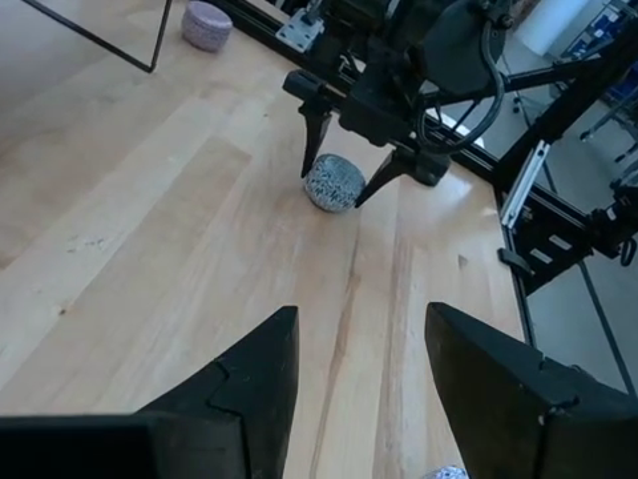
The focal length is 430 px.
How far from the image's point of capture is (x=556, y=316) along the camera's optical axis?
236.1 cm

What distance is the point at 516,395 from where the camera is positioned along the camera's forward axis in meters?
0.07

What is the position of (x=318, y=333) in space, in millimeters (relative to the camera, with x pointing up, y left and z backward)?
(-79, 1, -363)

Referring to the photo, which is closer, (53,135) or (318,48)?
(53,135)

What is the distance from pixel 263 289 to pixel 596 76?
59.1 cm

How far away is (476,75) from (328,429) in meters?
0.29

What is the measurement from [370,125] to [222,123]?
0.645 ft

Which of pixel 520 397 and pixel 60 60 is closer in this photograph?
pixel 520 397

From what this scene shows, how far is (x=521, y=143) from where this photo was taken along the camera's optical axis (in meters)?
0.72

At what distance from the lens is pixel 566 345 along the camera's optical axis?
2.21 metres

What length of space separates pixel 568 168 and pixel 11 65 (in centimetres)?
439.7

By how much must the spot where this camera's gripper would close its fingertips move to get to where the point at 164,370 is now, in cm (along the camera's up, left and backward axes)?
(-6.6, 11.2, -17.2)

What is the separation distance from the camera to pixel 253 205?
0.43m

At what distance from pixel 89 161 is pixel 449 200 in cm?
47.7

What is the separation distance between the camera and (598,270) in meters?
3.04

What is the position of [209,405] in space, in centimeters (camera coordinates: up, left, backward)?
(-2.3, 1.5, -6.0)

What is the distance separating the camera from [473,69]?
0.33m

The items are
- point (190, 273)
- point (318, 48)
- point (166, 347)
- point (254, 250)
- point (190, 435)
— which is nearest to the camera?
point (190, 435)

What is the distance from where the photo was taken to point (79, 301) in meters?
0.28

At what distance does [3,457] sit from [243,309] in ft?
1.02

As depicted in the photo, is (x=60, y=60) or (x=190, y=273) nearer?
(x=190, y=273)

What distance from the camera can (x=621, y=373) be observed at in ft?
7.54

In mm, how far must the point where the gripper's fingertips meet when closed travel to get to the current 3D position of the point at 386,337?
300

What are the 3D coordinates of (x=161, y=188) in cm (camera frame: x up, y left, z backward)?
(4.6, 14.1, -38.4)

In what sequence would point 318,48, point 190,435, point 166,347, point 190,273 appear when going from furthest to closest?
point 318,48, point 190,273, point 166,347, point 190,435

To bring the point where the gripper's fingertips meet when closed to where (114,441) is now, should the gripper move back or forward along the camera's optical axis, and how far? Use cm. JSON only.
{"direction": "back", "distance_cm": 7.4}

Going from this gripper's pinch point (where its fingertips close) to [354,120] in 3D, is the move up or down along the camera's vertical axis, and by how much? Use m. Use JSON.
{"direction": "up", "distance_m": 0.124}
